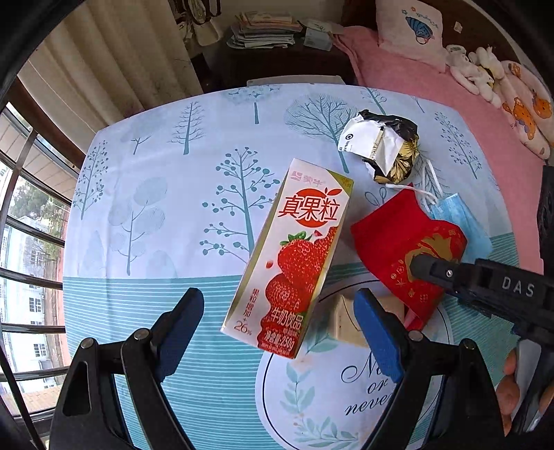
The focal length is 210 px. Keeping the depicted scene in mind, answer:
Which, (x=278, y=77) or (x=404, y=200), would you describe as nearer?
(x=404, y=200)

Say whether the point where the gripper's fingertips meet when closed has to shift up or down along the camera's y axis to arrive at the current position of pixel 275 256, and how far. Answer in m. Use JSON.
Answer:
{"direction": "up", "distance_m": 0.021}

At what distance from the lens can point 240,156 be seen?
204 mm

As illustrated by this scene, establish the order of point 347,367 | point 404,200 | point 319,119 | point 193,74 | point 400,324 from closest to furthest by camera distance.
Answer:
point 400,324
point 347,367
point 404,200
point 319,119
point 193,74

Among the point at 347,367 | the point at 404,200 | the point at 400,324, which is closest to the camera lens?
the point at 400,324

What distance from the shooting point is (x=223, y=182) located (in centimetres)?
19.6

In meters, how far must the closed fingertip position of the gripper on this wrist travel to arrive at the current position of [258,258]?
0.023

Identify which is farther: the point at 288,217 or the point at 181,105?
the point at 181,105

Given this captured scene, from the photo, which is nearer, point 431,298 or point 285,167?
point 431,298

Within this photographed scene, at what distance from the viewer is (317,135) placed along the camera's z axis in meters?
0.211

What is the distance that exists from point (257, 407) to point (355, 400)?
3.41 inches

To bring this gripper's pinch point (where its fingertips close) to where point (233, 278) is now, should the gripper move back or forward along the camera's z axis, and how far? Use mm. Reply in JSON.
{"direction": "forward", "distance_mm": 41}

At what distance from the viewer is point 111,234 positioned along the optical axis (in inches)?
7.19

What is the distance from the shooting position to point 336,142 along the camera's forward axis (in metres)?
0.208

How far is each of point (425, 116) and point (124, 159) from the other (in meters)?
0.433

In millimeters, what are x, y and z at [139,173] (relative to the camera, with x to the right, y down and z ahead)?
(-159, -71, 203)

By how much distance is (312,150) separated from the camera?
20.5 centimetres

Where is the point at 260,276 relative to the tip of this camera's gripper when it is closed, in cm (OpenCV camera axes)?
(-0.9, -0.9, 0.1)

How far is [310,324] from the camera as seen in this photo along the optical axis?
0.524 feet

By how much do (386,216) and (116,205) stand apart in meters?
0.286

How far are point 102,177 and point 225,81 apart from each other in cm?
78.2

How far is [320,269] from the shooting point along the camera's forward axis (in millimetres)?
133

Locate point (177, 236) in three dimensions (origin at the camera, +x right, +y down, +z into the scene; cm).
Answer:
(-9.1, 0.2, 18.1)

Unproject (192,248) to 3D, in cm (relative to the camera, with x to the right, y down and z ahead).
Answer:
(-7.4, 1.3, 17.8)

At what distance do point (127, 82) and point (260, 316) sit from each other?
0.520 metres

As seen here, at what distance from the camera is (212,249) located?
0.178 metres

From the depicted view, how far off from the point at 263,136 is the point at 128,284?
0.207 meters
